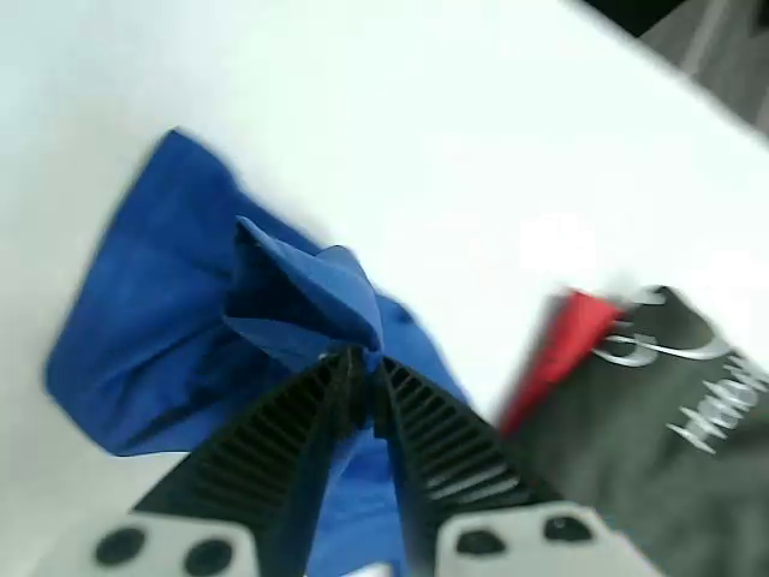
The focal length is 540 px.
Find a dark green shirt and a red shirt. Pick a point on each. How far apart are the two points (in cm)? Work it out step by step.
Dark green shirt: pixel (655, 434), depth ≈ 27.4 cm
Red shirt: pixel (565, 349), depth ≈ 29.7 cm
Offset across the image ≈ 5.4 cm
Depth offset = 29.7 − 27.4 = 2.3 cm
Distance = √(offset across the image² + depth offset²) = √(5.4² + 2.3²) = 5.9 cm
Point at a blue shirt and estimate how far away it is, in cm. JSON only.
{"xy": [158, 302], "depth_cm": 27.2}
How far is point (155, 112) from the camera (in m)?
0.291
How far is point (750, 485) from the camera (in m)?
0.275
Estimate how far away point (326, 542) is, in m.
0.261
